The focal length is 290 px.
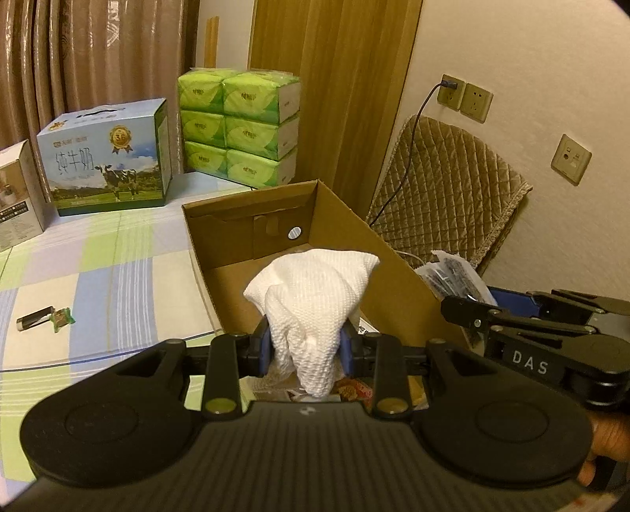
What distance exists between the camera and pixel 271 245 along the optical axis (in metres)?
0.490

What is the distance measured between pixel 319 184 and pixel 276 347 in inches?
14.13

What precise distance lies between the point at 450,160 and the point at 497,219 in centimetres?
20.8

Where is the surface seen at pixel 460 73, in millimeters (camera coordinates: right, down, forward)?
(422, -490, 625)

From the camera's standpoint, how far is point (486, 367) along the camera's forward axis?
0.072 meters

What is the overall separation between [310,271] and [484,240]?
0.648 metres

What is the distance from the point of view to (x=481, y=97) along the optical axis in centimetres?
59.6

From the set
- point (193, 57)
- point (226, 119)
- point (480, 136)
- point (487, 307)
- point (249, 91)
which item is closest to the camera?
point (487, 307)

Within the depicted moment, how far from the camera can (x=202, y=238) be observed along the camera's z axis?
40.8 centimetres

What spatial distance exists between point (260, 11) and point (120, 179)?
0.476 meters

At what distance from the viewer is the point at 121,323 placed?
0.357 m

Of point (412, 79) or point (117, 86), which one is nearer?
point (412, 79)

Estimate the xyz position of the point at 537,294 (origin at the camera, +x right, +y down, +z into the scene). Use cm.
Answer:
(16.4, 3.2, 16.1)

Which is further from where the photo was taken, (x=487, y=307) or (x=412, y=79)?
(x=412, y=79)

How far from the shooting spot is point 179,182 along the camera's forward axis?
25.34 inches

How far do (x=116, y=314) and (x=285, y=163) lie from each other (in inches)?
17.75

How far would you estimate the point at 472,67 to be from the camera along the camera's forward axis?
58.3 cm

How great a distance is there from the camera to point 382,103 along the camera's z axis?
0.822 m

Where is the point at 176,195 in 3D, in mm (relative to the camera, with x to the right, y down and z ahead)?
(-293, -121, 604)

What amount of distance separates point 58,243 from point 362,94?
86.6 centimetres

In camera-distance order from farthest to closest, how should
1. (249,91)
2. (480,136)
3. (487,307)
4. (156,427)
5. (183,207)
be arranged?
(480,136), (249,91), (183,207), (487,307), (156,427)

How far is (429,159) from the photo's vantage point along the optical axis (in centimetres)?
75.2

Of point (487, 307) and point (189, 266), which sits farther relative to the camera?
point (189, 266)
